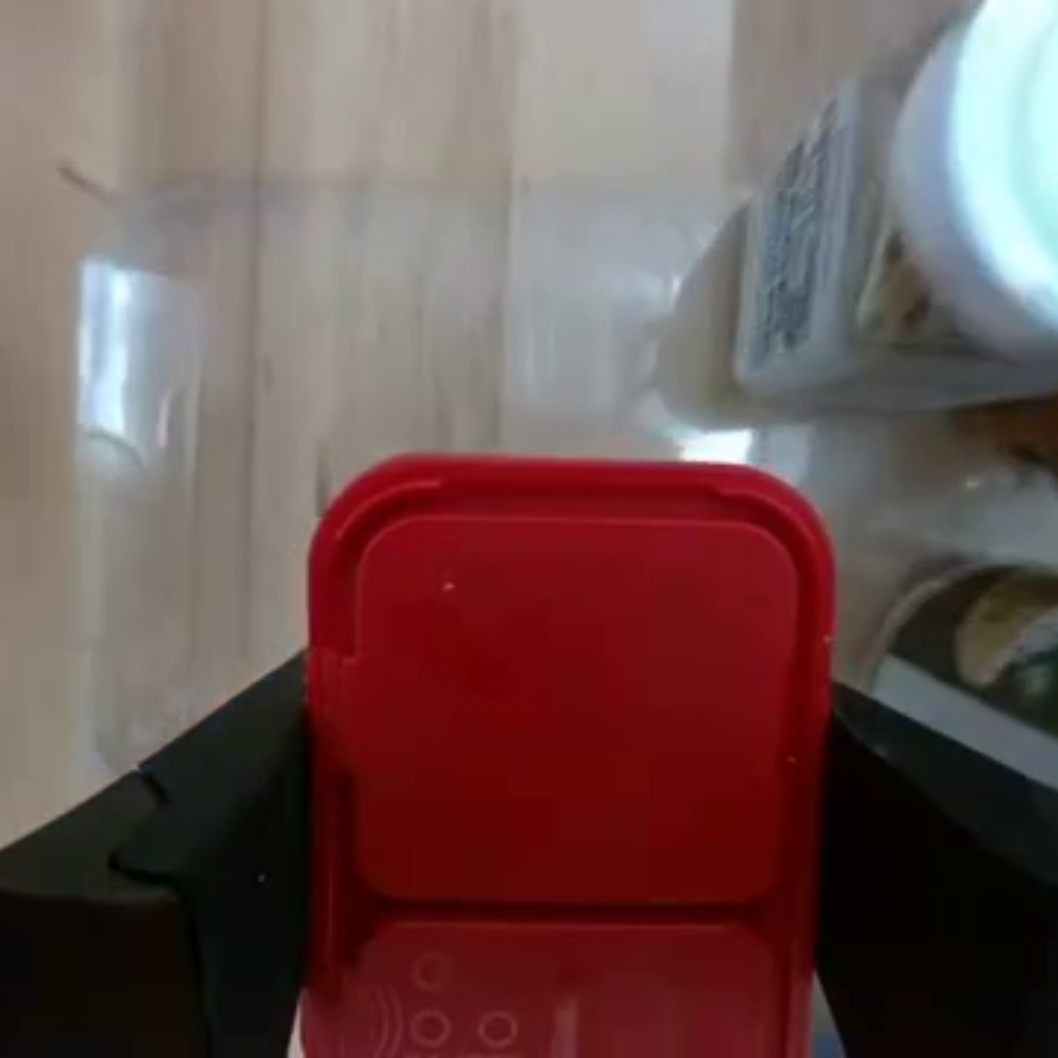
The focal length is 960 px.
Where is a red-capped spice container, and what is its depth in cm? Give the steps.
Location: (574, 606)
Edge pixels: (317, 756), (819, 764)
Size in the image = √((819 − 317)² + (764 − 756)²) = 502 px
Physical size ≈ 4.5 cm
Distance = focal length × physical size ÷ size in the image = 960 × 4.5 ÷ 502 = 8.6 cm
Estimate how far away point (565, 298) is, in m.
0.206
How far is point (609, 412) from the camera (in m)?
0.206
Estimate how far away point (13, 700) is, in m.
0.221
